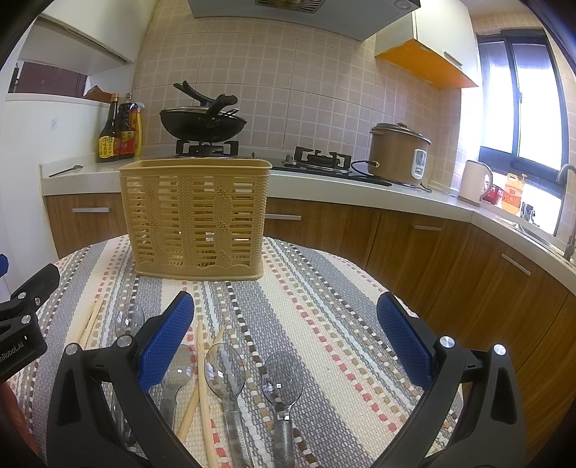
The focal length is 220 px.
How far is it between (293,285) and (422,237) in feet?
1.794

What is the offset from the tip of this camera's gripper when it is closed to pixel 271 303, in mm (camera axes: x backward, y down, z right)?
(-119, 43, -19)

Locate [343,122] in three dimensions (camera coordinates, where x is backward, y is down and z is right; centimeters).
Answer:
(-98.7, -56.3, 28.3)

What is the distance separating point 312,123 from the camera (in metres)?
0.969

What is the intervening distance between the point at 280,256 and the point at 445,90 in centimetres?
149.2

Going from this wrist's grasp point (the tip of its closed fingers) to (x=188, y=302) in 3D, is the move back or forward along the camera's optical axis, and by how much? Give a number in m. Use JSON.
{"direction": "back", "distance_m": 0.032}

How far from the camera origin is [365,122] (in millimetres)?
1002

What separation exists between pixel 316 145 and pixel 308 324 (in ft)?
3.150

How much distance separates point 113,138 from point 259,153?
65.1 centimetres

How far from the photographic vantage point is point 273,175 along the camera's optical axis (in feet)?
1.485

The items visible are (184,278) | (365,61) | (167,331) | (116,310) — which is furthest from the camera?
(365,61)

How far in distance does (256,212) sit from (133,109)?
0.899 meters

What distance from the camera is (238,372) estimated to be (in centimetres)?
16.0

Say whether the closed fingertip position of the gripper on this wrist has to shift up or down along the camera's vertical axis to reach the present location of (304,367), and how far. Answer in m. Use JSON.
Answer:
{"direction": "down", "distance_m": 0.082}

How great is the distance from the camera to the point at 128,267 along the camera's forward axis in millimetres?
264

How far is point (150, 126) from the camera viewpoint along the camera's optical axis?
822 mm

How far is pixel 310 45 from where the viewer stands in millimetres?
794

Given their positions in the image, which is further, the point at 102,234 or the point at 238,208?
the point at 102,234

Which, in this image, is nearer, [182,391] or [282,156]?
[182,391]

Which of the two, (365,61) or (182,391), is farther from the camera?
(365,61)

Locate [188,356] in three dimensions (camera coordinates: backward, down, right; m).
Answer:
(-0.164, 0.110, -0.088)

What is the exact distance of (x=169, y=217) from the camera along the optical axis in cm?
22.9

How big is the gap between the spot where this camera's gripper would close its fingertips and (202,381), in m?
0.111

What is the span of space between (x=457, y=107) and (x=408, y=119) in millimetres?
356

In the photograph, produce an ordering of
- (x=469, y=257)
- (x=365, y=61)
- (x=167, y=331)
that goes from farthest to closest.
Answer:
(x=365, y=61) → (x=469, y=257) → (x=167, y=331)

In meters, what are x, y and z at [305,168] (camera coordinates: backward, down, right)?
(-0.619, -0.190, 0.054)

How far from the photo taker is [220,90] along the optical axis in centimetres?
83.1
